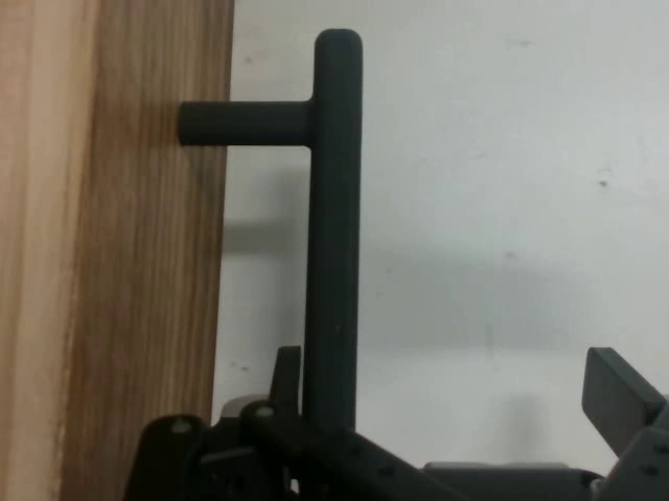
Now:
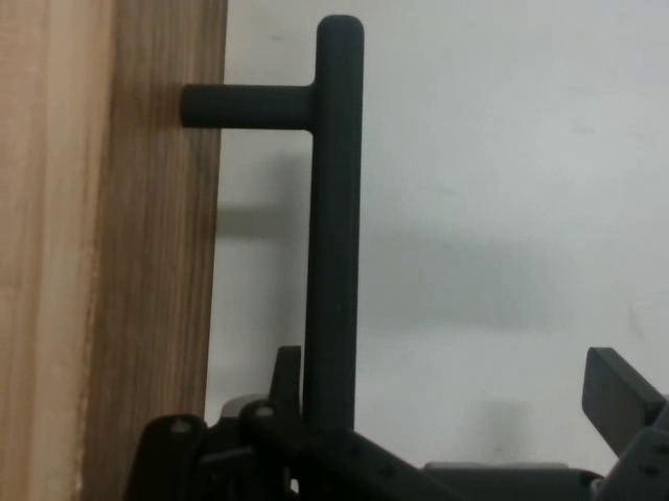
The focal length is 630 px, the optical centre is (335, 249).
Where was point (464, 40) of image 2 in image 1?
out of view
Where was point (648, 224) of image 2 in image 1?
out of view
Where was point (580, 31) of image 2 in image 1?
out of view
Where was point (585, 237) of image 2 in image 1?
out of view
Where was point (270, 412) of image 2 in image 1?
on the gripper
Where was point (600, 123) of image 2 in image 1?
out of view
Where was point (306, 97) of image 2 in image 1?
moved
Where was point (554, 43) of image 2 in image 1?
out of view
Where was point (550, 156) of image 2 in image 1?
out of view
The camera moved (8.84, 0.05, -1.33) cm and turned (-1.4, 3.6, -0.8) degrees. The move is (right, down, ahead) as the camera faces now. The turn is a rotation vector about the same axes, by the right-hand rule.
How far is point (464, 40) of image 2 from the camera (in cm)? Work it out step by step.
In image 1: out of view, so can't triangulate
Depth ≈ 27.3 cm
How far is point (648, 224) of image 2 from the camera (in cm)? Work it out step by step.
In image 1: out of view, so can't triangulate
Depth ≈ 25.6 cm
